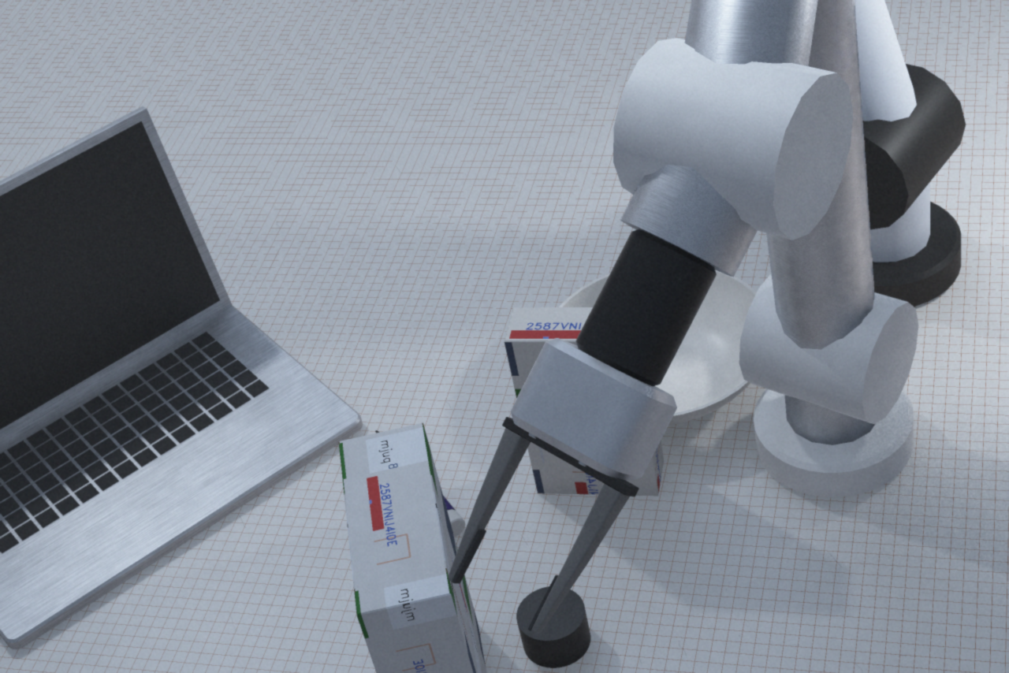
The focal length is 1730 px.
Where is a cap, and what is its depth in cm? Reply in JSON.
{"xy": [559, 633], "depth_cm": 122.7}
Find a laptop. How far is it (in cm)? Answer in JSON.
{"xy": [127, 380], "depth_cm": 154.8}
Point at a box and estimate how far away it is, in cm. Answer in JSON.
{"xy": [405, 557], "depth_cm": 106.0}
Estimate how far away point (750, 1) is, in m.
0.949
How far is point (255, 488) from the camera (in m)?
1.420
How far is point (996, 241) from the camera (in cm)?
151.4
